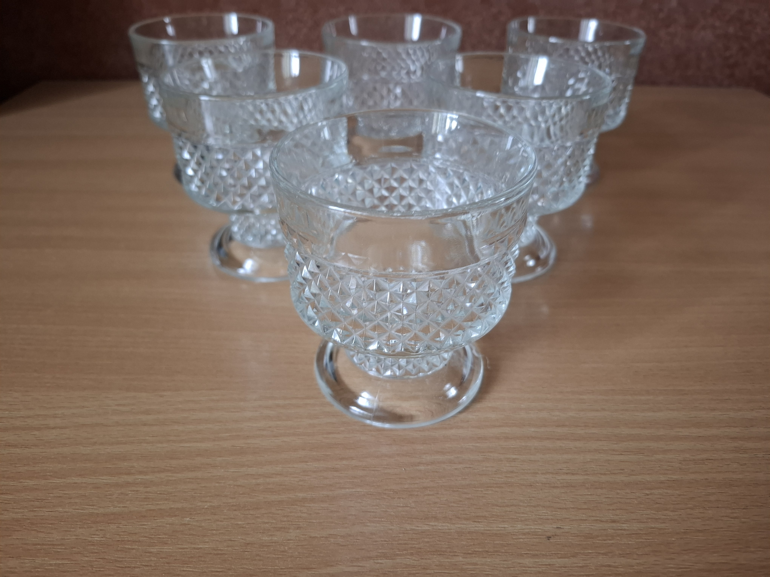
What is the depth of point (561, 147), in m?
0.216
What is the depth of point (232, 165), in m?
0.213
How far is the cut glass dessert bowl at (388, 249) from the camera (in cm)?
18.6
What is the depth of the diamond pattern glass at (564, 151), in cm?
25.7
